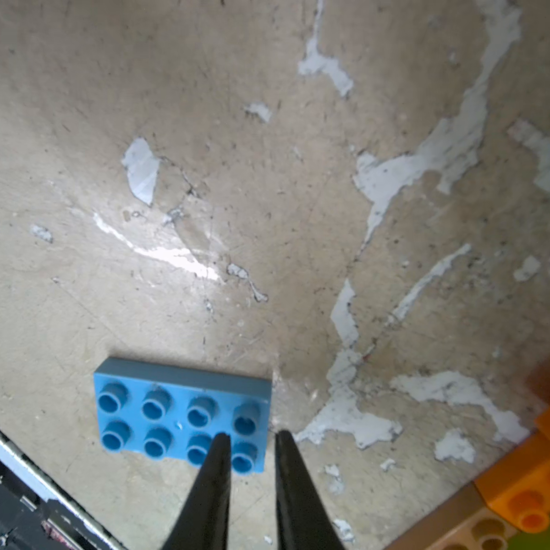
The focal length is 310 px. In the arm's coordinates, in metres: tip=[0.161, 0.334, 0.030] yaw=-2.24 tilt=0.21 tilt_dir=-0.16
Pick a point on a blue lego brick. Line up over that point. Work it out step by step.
Blue lego brick: at (174, 414)
Going straight down, the gripper lands at: (254, 425)
Error right in the picture ≈ -0.029 m
Error up in the picture ≈ -0.002 m
Picture right, in the arm's axes = (cos(yaw), sin(yaw)) = (cos(-2.24), sin(-2.24)) = (-0.620, -0.784)
Picture up, in the arm's axes = (-sin(yaw), cos(yaw)) = (0.784, -0.620)
Move = error right × picture right + error up × picture up = -0.029 × (-0.620, -0.784) + (-0.002) × (0.784, -0.620) = (0.016, 0.024) m
Goal = tip + move = (0.161, 0.334) + (0.016, 0.024) = (0.177, 0.358) m
Distance to move = √(0.016² + 0.024²) = 0.029 m
Lined up to begin with (within 0.02 m)? 0.029 ≥ 0.02, so no
